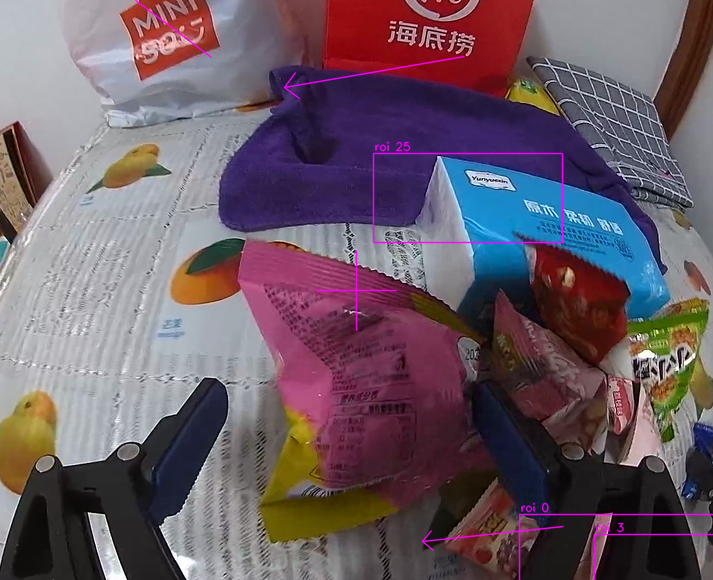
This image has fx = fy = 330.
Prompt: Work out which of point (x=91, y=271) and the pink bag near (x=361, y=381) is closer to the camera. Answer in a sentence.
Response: Of point (x=91, y=271) and the pink bag near (x=361, y=381), nearest the camera position is the pink bag near (x=361, y=381).

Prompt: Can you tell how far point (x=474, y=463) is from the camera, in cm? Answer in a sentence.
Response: The estimated depth of point (x=474, y=463) from the camera is 10.5 cm.

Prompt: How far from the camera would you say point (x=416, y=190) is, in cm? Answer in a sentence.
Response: In this image, the depth of point (x=416, y=190) is roughly 19.3 cm.

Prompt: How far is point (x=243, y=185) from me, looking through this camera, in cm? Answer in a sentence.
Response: The range from the camera to point (x=243, y=185) is 18.4 cm.

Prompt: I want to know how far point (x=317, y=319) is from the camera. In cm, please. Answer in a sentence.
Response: From the look of it, point (x=317, y=319) is 9.7 cm from the camera.

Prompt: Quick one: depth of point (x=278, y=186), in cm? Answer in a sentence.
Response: The distance from the camera to point (x=278, y=186) is 18.4 cm.

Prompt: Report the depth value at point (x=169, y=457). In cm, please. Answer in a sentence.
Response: Point (x=169, y=457) has a depth from the camera of 6.6 cm.

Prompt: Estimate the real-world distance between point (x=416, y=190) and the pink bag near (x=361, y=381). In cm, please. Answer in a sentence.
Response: The vector from point (x=416, y=190) to the pink bag near (x=361, y=381) has a length of 13.6 cm.

